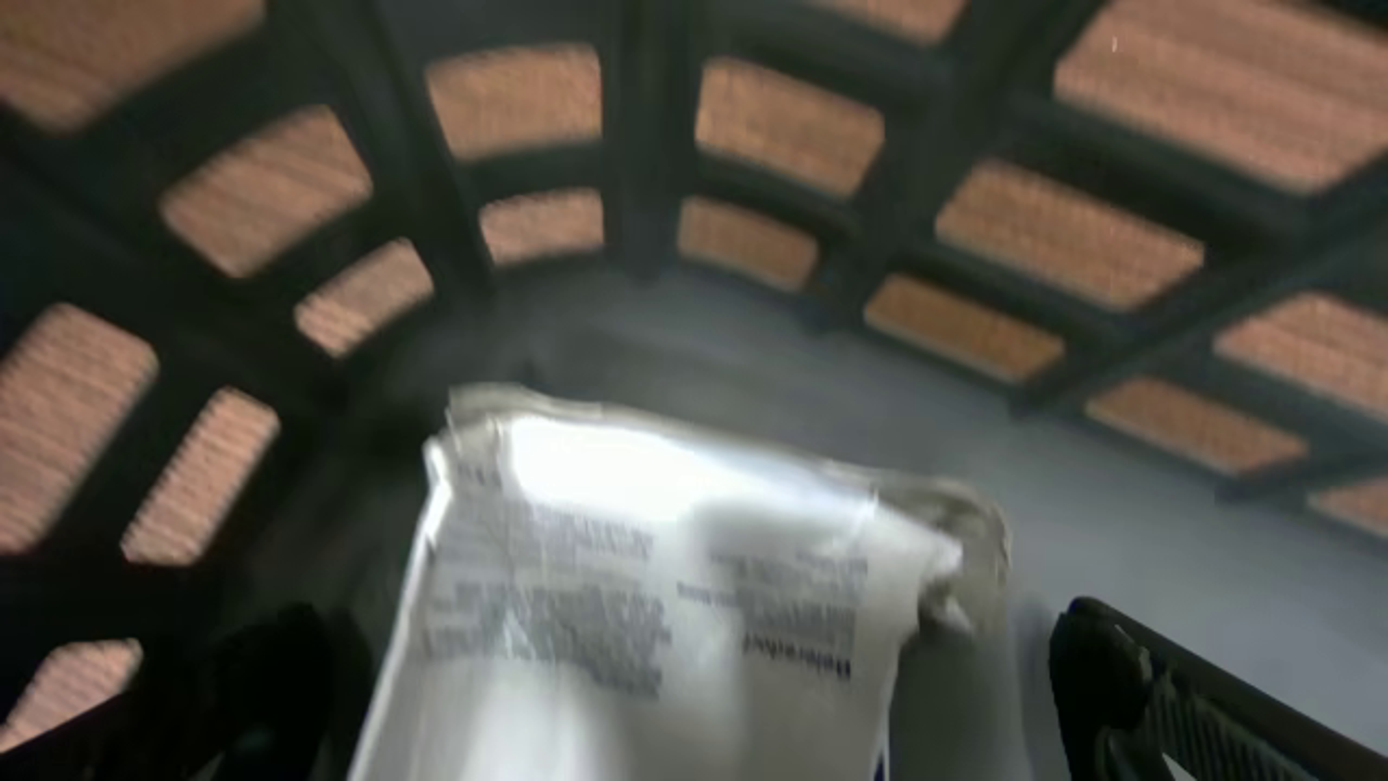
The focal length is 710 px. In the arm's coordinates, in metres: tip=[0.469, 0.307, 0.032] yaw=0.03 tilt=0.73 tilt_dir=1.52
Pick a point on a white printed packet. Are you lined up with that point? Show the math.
White printed packet: pixel (753, 595)
Where the gripper would land if it went straight down: (689, 641)
Gap right in the image ≈ 0.009 m
Gap up in the image ≈ 0.006 m
Image right, in the arm's axes = (cos(yaw), sin(yaw)) = (cos(0.03), sin(0.03)) = (1.000, 0.030)
Image up, in the arm's axes = (-sin(yaw), cos(yaw)) = (-0.030, 1.000)
Move = gap right × image right + gap up × image up = 0.009 × (1.000, 0.030) + 0.006 × (-0.030, 1.000) = (0.009, 0.006) m
New position = tip + move = (0.469, 0.307) + (0.009, 0.006) = (0.478, 0.313) m
Distance to move = √(0.009² + 0.006²) = 0.011 m
Lined up (within 0.02 m)? 0.011 < 0.02, so yes
